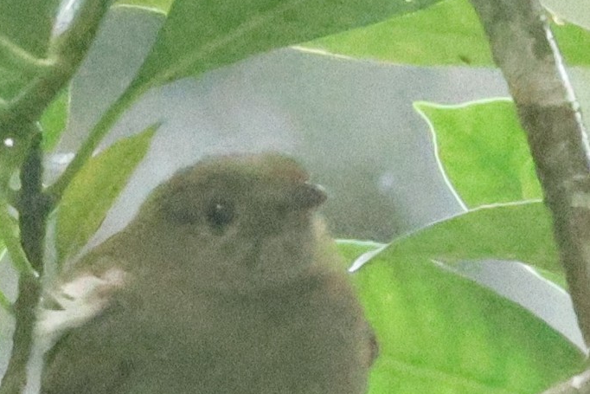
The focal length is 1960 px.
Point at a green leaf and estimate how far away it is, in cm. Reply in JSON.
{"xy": [448, 352], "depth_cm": 34.6}
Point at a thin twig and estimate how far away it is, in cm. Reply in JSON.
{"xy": [28, 275], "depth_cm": 29.5}
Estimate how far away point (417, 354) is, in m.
0.35
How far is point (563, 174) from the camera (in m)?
0.28
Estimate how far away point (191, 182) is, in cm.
37.6
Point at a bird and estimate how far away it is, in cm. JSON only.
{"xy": [199, 368], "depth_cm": 33.9}
